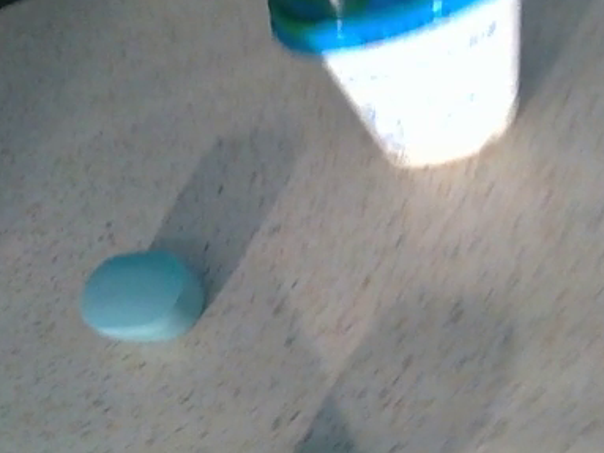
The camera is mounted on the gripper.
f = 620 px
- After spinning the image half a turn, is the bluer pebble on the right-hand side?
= yes
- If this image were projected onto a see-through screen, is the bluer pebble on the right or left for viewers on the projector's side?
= left
